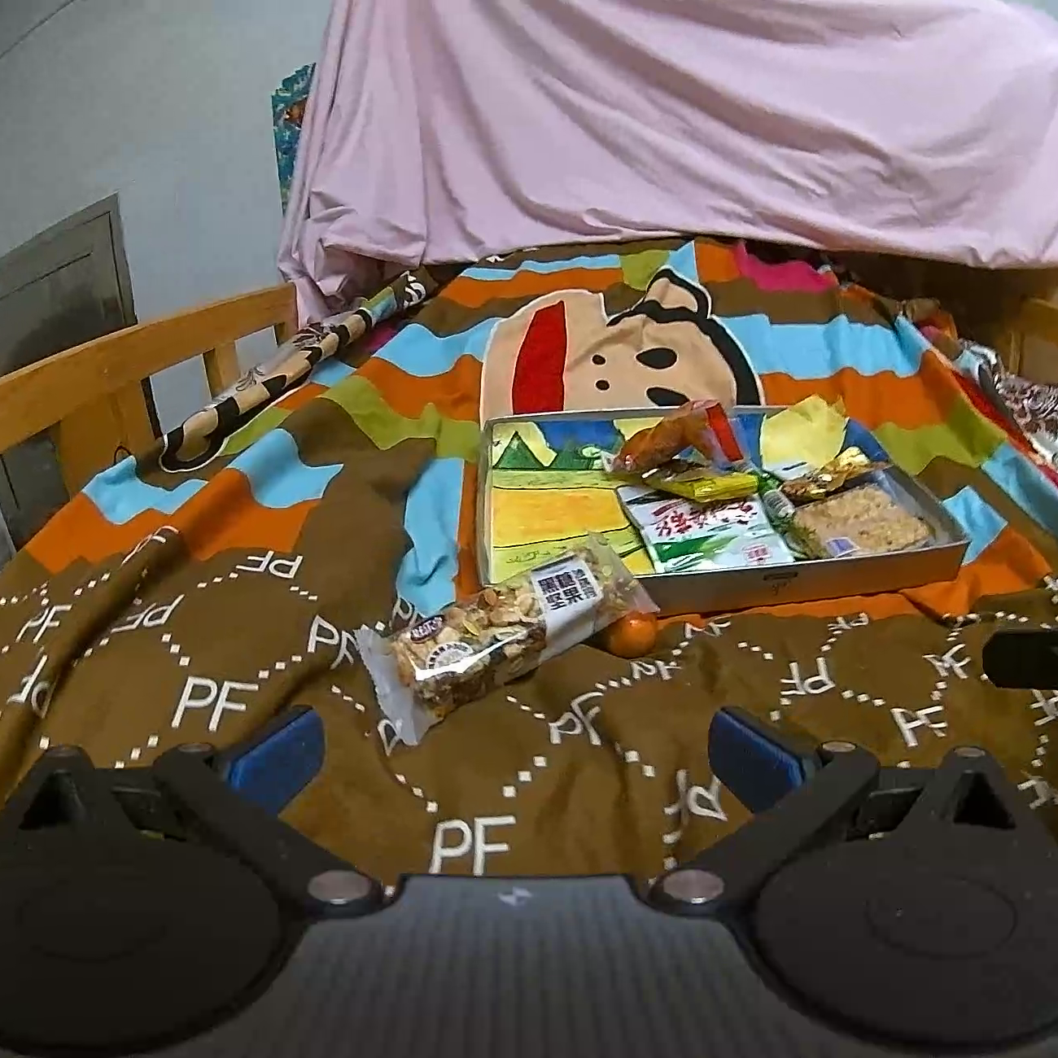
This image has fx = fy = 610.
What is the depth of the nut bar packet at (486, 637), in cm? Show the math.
Physical size ≈ 14.2 cm
Opposite edges: (377, 693), (626, 568)
Size in the image = sqrt((626 - 377)^2 + (693 - 568)^2) = 279 px
Depth = focal length * physical size / size in the image = 610 * 14.2 / 279 = 31.0 cm
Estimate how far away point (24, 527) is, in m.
1.57
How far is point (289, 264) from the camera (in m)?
0.84
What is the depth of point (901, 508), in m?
0.39
